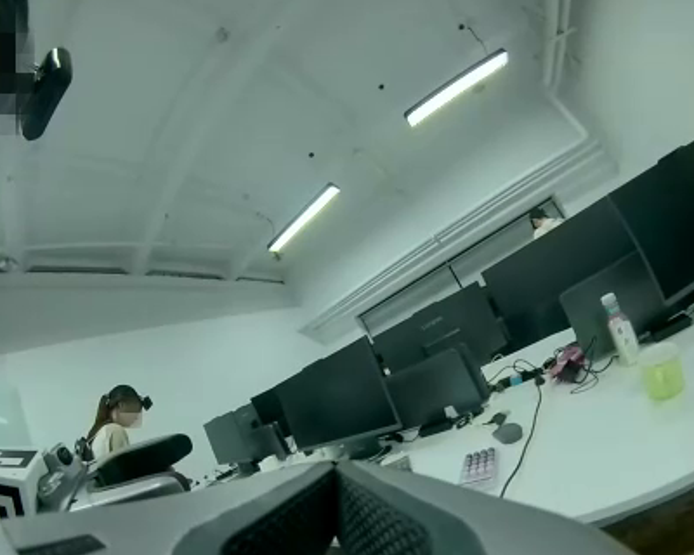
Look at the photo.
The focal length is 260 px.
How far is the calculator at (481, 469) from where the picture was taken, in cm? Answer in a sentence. In this image, the depth of the calculator at (481, 469) is roughly 44.3 centimetres.
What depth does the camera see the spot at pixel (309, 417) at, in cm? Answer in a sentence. The distance between the lens and the spot at pixel (309, 417) is 94.6 centimetres.
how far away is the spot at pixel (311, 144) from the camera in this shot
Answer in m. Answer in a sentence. The range from the camera to the spot at pixel (311, 144) is 2.955 metres.
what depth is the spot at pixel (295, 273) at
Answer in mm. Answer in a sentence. The camera is separated from the spot at pixel (295, 273) by 4824 millimetres.
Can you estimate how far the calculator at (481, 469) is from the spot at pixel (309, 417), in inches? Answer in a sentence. The estimated distance from the calculator at (481, 469) to the spot at pixel (309, 417) is 27.3 inches.
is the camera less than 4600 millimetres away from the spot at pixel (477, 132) Yes
